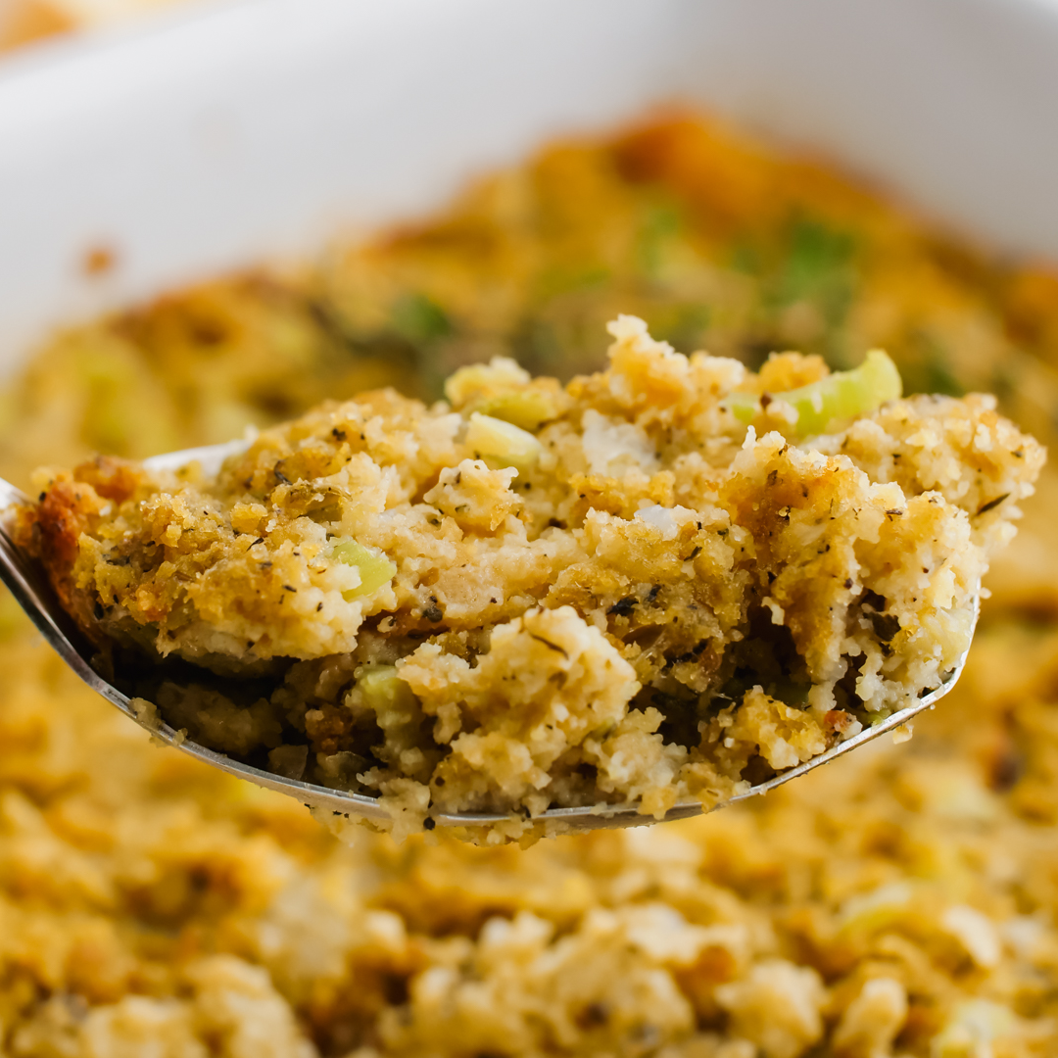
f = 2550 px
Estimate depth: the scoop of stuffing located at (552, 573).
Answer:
0.217 meters or so.
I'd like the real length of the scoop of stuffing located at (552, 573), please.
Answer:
My estimate is 0.080 meters.
